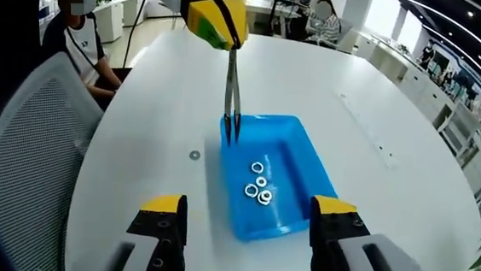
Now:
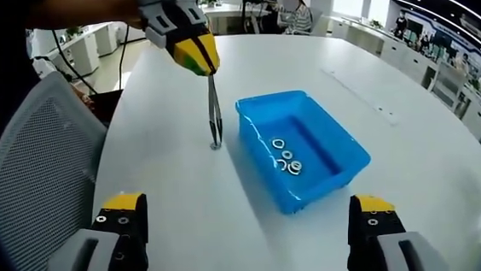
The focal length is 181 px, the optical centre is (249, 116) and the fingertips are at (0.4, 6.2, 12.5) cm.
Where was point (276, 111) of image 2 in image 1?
[266, 133]
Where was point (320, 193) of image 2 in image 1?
[281, 231]
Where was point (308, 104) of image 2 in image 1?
[299, 134]
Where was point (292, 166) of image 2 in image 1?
[262, 195]
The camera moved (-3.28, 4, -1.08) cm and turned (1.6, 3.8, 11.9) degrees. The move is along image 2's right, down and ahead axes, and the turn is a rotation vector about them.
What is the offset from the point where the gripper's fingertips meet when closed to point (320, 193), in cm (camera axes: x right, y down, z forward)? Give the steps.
Match in image 1: (281, 231)
Lens distortion: too large to triangulate
Depth by eye ≈ 15.1 cm
Right of the camera ≈ 6.7 cm
Down from the camera ≈ 7.3 cm
Offset = (right, down, depth) - fingertips = (6.7, 7.3, 15.1) - (0.4, 6.2, 12.5) = (6.3, 1.1, 2.6) cm
Would closing now pinch that exact spot? no
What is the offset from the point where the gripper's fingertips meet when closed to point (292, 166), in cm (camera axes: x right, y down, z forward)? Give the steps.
Match in image 1: (262, 195)
Lens distortion: too large to triangulate
Depth by eye ≈ 22.9 cm
Right of the camera ≈ 5.7 cm
Down from the camera ≈ 6.5 cm
Offset = (right, down, depth) - fingertips = (5.7, 6.5, 22.9) - (0.4, 6.2, 12.5) = (5.3, 0.3, 10.4) cm
Would closing now pinch that exact spot? no
